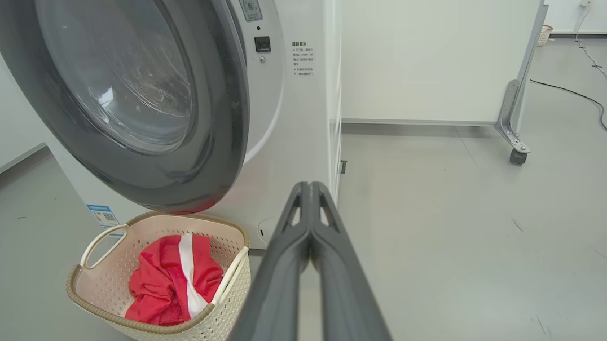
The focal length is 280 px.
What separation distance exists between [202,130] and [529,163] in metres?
1.04

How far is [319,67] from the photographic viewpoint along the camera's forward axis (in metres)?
0.38

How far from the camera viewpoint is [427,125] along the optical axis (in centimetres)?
116.8

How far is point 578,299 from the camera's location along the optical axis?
529 millimetres

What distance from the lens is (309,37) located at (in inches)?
14.05

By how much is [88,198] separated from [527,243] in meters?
1.02

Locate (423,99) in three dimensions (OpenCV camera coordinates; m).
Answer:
(0.428, -0.255, 0.995)

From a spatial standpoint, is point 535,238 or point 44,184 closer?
point 535,238

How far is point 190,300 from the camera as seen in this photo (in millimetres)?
475

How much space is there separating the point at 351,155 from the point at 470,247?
483 mm

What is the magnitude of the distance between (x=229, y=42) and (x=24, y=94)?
488 mm

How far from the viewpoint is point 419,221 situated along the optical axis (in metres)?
0.73

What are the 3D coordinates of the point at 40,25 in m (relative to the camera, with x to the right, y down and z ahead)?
(-0.417, -0.230, 0.407)

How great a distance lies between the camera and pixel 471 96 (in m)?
0.95

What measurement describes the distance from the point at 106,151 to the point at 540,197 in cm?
105.9

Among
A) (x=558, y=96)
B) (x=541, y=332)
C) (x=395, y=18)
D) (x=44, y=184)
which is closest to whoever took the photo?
(x=541, y=332)

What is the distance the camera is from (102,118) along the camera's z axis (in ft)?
1.60

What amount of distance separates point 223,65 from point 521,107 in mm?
1098

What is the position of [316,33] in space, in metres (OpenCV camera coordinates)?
(0.017, -0.177, 0.353)

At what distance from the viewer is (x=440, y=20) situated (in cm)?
82.7

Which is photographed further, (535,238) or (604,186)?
(604,186)

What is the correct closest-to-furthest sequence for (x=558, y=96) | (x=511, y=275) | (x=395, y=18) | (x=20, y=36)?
(x=20, y=36) → (x=511, y=275) → (x=395, y=18) → (x=558, y=96)

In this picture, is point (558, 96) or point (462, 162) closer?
point (462, 162)
